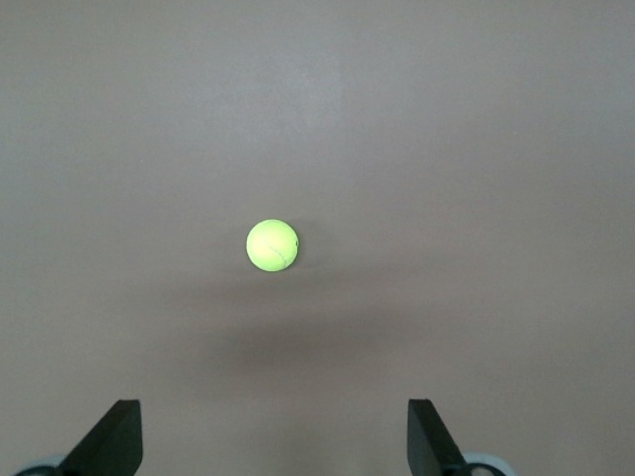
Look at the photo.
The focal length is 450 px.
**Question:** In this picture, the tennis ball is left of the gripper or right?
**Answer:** left

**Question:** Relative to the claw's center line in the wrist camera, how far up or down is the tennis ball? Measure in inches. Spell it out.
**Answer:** one inch up

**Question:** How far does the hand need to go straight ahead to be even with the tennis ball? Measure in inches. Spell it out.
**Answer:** fifteen inches

